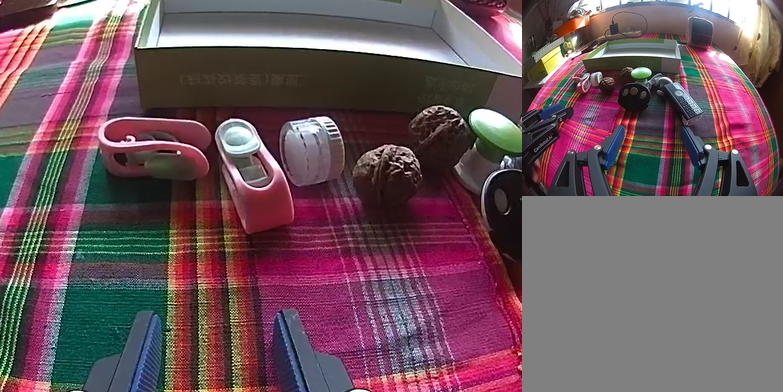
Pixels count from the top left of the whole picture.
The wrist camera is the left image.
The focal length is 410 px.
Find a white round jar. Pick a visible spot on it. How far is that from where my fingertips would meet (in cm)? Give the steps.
Where the fingertips would meet: pixel (214, 325), depth ≈ 13.1 cm
White round jar: pixel (310, 151), depth ≈ 15.5 cm
Ahead = object depth - fingertip depth = 15.5 - 13.1 = 2.4 cm
Right of the fingertips ≈ 3.7 cm
Down from the fingertips ≈ -6.1 cm
Straight-line distance = sqrt(ahead^2 + right^2 + down^2) = sqrt(2.4^2 + 3.7^2 + (-6.1)^2) = 7.5 cm
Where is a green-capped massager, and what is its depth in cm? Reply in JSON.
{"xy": [496, 139], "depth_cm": 15.2}
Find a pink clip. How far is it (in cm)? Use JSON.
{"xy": [152, 149], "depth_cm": 16.7}
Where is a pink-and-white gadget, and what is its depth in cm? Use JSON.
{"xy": [253, 175], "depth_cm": 14.6}
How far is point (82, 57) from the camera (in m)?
0.263
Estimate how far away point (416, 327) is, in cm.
12.7
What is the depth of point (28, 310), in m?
0.133
